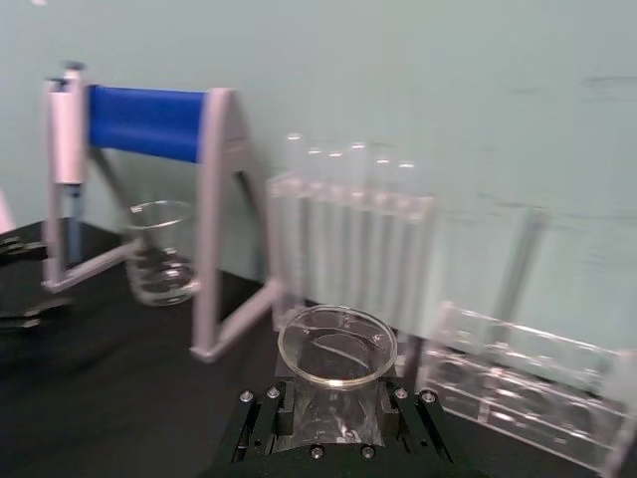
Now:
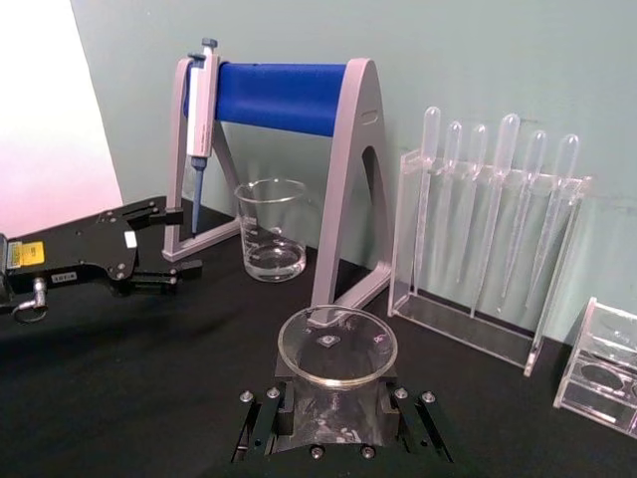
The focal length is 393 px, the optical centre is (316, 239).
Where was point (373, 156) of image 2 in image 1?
[248, 179]
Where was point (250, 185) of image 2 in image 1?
[133, 209]
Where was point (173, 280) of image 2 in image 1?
[32, 322]
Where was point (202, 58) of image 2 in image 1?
[66, 81]
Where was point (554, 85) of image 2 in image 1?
[397, 113]
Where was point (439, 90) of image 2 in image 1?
[305, 115]
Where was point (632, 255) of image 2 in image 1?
[473, 261]
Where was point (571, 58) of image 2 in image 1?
[407, 90]
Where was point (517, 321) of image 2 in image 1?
[394, 325]
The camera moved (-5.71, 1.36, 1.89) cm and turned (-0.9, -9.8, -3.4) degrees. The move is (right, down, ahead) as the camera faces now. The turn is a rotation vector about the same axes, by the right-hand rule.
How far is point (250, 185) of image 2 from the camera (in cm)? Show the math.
Same point in image 1: (133, 209)
Lens distortion: small
With the camera's turn undone = (133, 209) rotated by (0.9, 9.8, 3.4) degrees = (211, 197)
Parallax in x = 211 - 250 = -39 px
Pixels from centre = 211 - 316 = -105 px
Depth = (focal length * move right - pixels from centre * move ahead) / parallax = (393 * (-5.71) - (-105) * 1.89) / (-39) = (-2244.03 - (-198.45)) / (-39) = -2045.58 / (-39) = 52.5 cm
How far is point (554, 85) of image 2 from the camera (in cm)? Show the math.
Same point in image 1: (397, 113)
Lens distortion: small
With the camera's turn undone = (397, 113) rotated by (0.9, 9.8, 3.4) degrees = (479, 107)
Parallax in x = 479 - 554 = -75 px
Pixels from centre = 479 - 316 = 163 px
Depth = (focal length * move right - pixels from centre * move ahead) / parallax = (393 * (-5.71) - 163 * 1.89) / (-75) = (-2244.03 - 308.07) / (-75) = -2552.1 / (-75) = 34.0 cm
